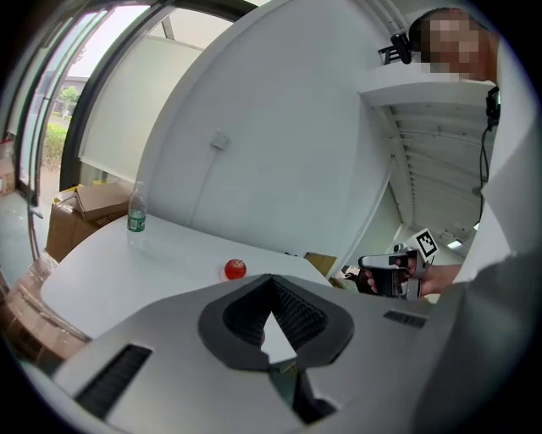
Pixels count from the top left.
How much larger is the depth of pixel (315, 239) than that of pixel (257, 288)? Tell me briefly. Pixel (315, 239) sits 1094 millimeters further back.
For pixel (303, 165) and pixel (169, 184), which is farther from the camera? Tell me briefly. The more distant is pixel (303, 165).
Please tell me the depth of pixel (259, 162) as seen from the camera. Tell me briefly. 721 millimeters from the camera.
